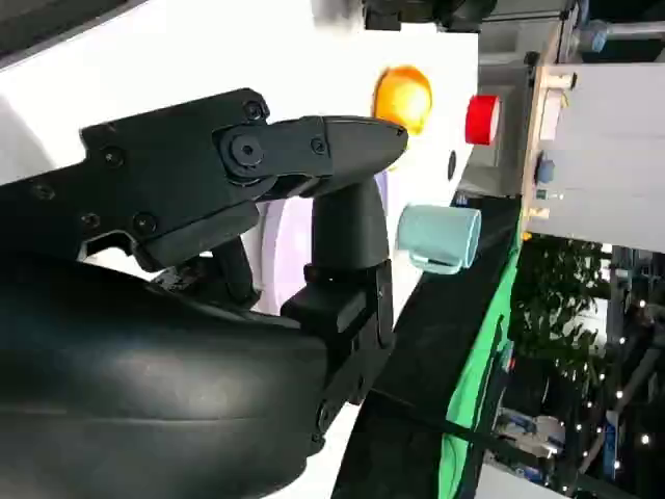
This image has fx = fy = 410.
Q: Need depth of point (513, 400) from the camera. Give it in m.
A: 3.206 m
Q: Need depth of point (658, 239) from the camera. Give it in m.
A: 2.230 m
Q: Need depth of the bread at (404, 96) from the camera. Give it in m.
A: 0.394 m
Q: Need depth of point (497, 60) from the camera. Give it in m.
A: 2.062 m
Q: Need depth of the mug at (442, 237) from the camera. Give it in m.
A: 0.520 m
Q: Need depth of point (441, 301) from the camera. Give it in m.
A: 0.995 m
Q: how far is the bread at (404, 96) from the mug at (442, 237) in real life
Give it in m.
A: 0.196 m
